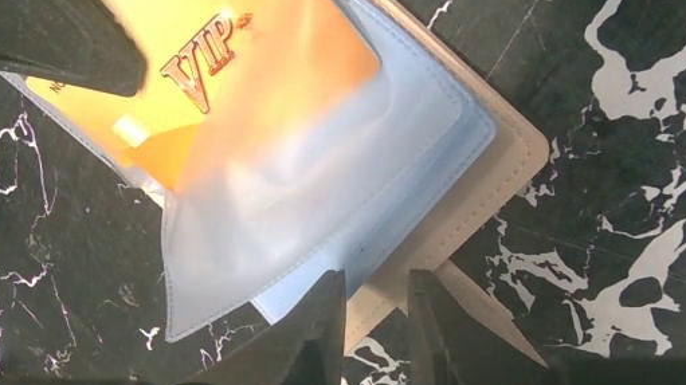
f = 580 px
the gold VIP card horizontal side vs hand - left
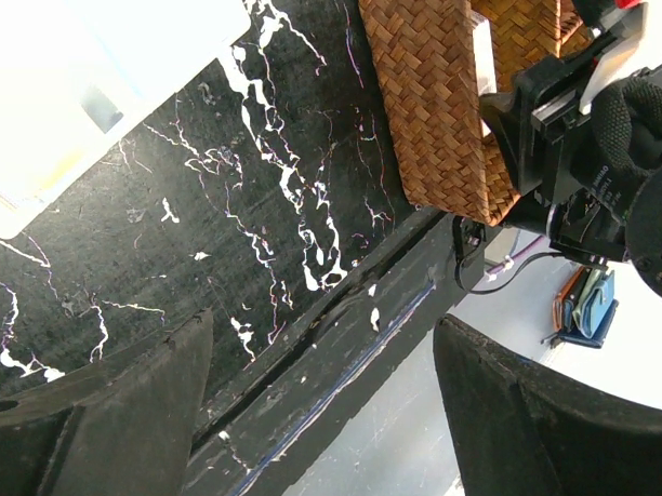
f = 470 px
the woven basket seen at column 421, row 37 horizontal side vs hand - right
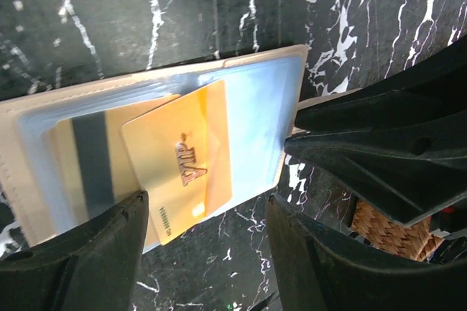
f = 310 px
the gold card seen at column 176, row 137 horizontal side vs hand - left
